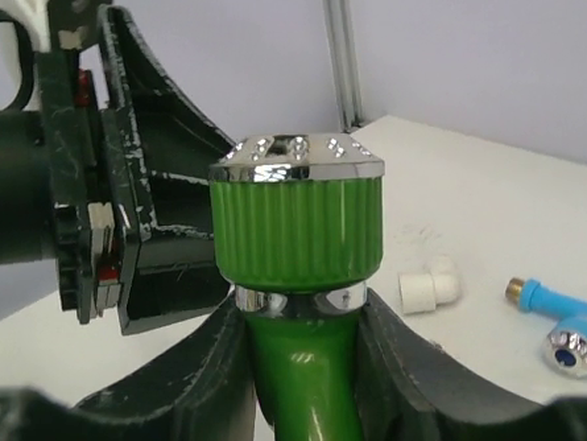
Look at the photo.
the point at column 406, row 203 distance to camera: 61.3 centimetres
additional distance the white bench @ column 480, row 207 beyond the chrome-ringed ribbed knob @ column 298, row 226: 48.0 centimetres
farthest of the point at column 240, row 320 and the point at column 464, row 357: the point at column 464, row 357
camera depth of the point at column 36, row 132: 17.8 centimetres
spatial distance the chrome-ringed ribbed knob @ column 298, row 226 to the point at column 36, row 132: 12.2 centimetres
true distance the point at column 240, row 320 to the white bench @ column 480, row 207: 52.2 centimetres
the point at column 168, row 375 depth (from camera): 8.2 centimetres
